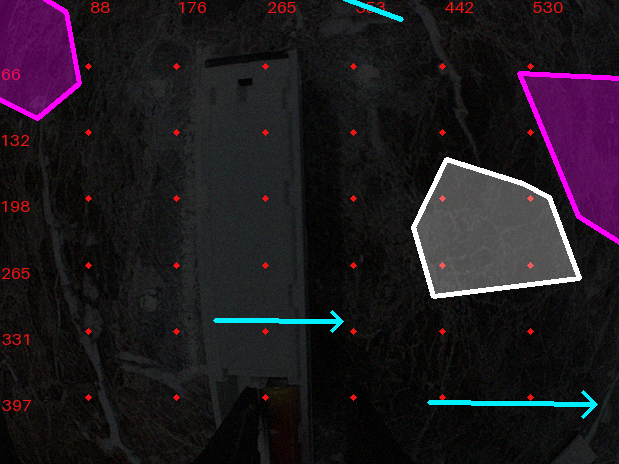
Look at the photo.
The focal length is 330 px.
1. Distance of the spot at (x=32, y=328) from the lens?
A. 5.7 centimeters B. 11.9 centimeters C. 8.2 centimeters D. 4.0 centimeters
B
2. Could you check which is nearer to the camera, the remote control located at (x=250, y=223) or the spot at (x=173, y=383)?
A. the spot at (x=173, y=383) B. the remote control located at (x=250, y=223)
B
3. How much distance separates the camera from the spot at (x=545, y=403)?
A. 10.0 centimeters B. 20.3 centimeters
A
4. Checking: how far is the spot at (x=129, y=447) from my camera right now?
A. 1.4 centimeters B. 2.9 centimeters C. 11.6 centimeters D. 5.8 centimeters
C
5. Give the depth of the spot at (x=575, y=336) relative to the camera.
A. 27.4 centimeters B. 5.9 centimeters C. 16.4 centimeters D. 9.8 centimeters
D
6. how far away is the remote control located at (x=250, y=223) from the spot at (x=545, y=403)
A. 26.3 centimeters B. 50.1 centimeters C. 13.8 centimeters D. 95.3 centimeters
C
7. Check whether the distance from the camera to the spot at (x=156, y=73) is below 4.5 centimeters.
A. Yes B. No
B
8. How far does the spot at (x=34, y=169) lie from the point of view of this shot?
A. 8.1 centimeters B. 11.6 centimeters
B
